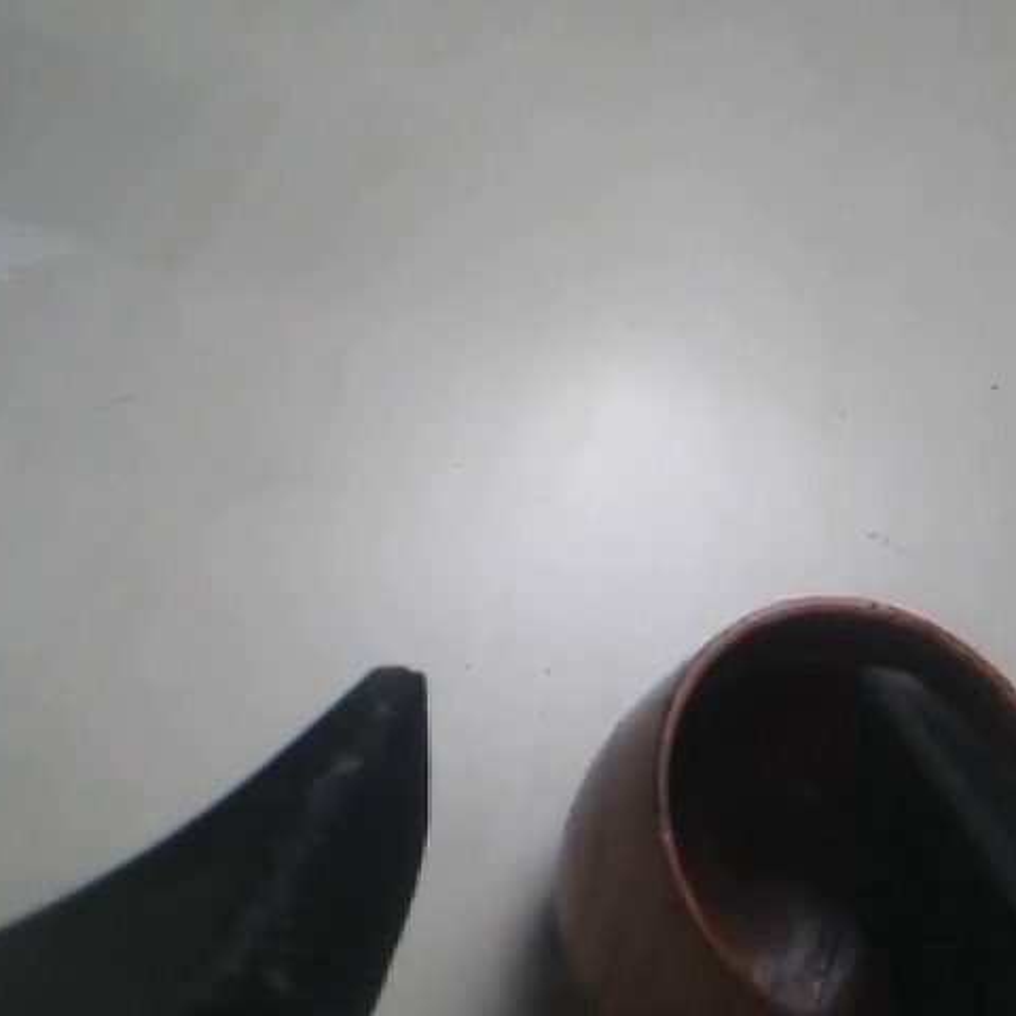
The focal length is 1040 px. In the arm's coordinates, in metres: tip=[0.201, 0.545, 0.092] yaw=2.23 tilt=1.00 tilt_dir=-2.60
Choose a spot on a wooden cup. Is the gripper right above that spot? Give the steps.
Wooden cup: pixel (633, 847)
Going straight down, the gripper lands at: (576, 867)
Error right in the image ~ 0.006 m
Error up in the image ~ -0.001 m
Image right, in the arm's axes = (cos(yaw), sin(yaw)) = (cos(2.23), sin(2.23)) = (-0.612, 0.790)
Image up, in the arm's axes = (-sin(yaw), cos(yaw)) = (-0.790, -0.612)
Move = error right * image right + error up * image up = 0.006 * (-0.612, 0.790) + (-0.001) * (-0.790, -0.612) = (-0.003, 0.005) m
Goal = tip + move = (0.201, 0.545) + (-0.003, 0.005) = (0.198, 0.550) m
Length of the move = sqrt((-0.003)**2 + 0.005**2) = 0.006 m
Lined up (within 0.02 m)? 0.006 < 0.02, so yes
